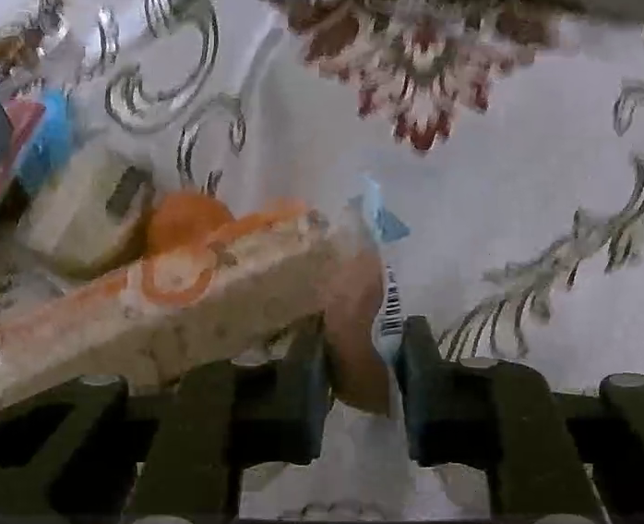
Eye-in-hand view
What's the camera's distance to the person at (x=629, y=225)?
I can't see the person here.
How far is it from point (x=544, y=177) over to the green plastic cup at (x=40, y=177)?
No green plastic cup in view, so I can't say.
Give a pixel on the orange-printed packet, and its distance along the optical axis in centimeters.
(x=172, y=307), 20.9cm
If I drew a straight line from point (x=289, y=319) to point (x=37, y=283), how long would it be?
10.8cm
